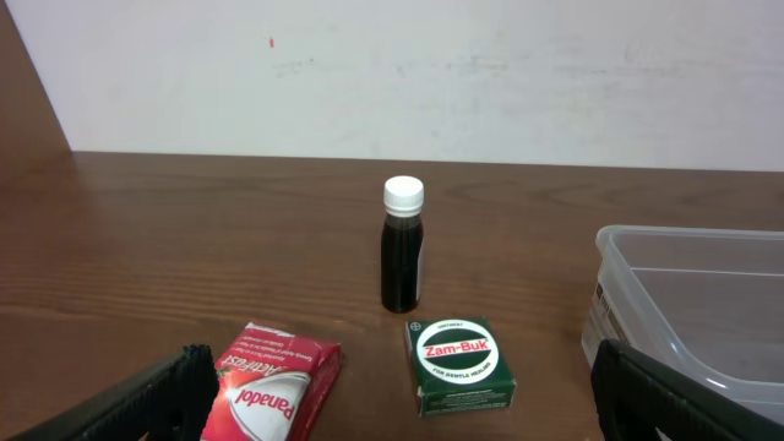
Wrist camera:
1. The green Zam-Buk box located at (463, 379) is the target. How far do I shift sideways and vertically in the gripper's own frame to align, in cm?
4.5 cm right; 13.3 cm down.
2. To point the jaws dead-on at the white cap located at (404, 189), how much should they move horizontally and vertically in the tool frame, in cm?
0.8 cm right; 3.5 cm down.
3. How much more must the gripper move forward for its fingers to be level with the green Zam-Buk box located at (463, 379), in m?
0.116 m.
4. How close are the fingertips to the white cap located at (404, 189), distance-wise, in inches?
8.0 in.
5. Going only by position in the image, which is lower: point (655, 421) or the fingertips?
Point (655, 421).
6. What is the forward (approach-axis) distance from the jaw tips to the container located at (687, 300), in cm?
17.2 cm.
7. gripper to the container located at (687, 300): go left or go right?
Right.
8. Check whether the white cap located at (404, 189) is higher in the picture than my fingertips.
Yes.
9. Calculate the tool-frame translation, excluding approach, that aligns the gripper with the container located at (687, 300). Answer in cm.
22.3 cm right; 11.4 cm down.
